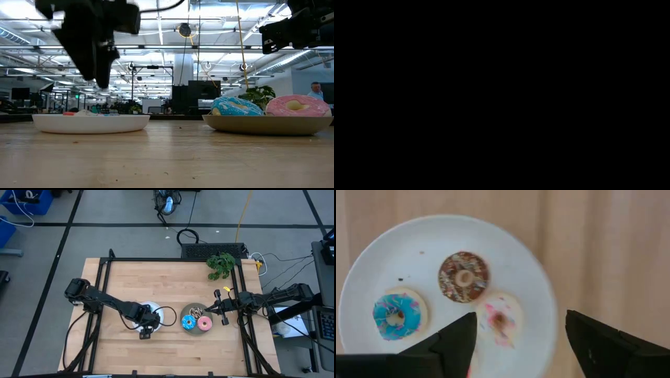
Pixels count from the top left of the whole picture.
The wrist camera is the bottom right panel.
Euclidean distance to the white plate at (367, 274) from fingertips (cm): 15.2
